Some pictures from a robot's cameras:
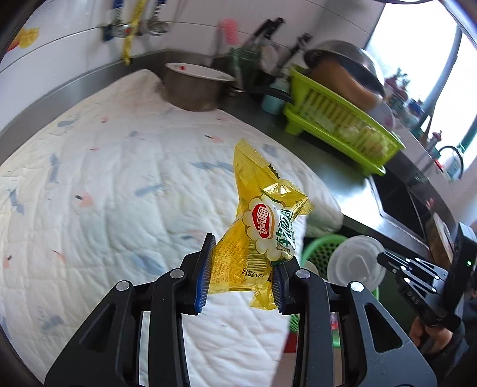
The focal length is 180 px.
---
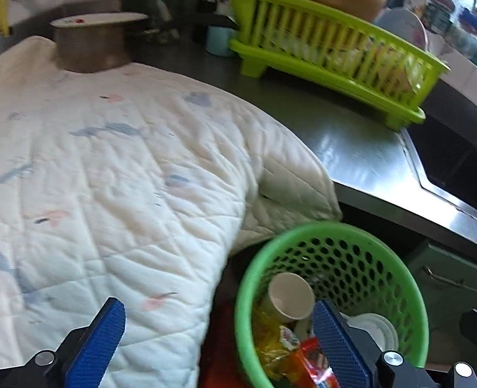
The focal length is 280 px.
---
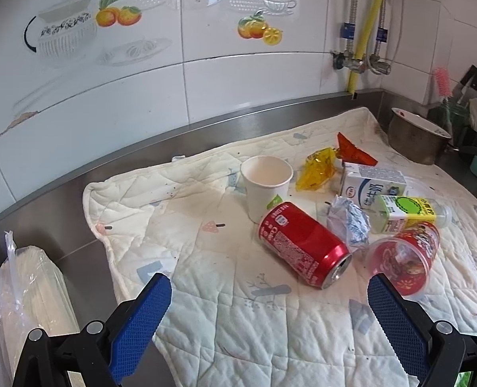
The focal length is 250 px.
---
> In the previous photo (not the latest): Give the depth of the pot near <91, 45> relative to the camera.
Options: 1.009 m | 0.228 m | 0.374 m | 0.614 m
0.374 m
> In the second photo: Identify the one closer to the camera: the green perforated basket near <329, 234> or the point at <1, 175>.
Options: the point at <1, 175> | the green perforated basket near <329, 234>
the point at <1, 175>
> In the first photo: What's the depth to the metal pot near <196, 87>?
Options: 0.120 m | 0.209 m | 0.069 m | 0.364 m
0.364 m
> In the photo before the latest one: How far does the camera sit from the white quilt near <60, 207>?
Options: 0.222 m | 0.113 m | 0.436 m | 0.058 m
0.222 m
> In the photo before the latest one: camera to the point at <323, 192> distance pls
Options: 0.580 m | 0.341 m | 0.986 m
0.341 m
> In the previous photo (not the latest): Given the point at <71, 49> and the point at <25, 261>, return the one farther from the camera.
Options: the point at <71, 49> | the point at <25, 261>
the point at <71, 49>
